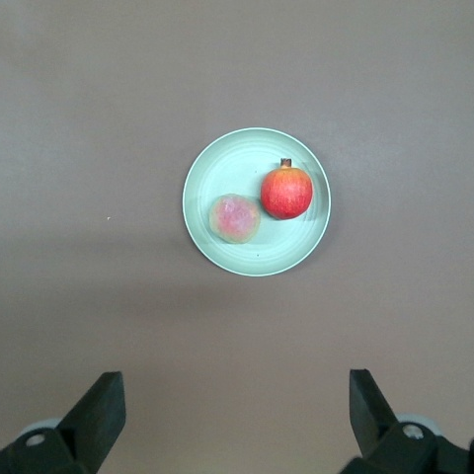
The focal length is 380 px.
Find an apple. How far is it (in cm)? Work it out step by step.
Pixel: (286, 187)
Edges: (267, 212), (305, 172)
Apparent span = √((305 - 267)² + (212 - 172)²) = 55 px
Actual span ≈ 7.9 cm
Distance = focal length · actual span / apparent span = 380 · 7.9 / 55 = 54.6 cm
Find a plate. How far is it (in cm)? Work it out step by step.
Pixel: (232, 167)
Edges: (256, 127), (256, 276)
Apparent span = 276 - 127 = 149 px
Actual span ≈ 22.8 cm
Distance = focal length · actual span / apparent span = 380 · 22.8 / 149 = 58.1 cm
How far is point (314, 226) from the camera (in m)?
0.60
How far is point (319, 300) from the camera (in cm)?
62.2
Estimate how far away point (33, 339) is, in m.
0.63
